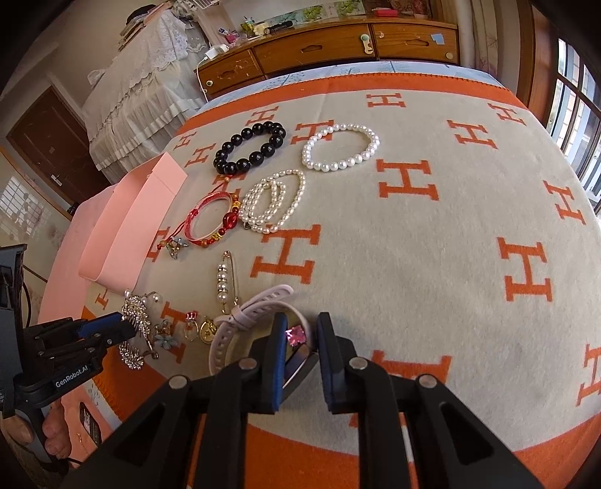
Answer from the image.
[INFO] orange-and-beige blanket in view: yep
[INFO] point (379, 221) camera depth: 6 inches
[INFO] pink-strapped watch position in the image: (255, 312)
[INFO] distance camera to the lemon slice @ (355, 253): not in frame
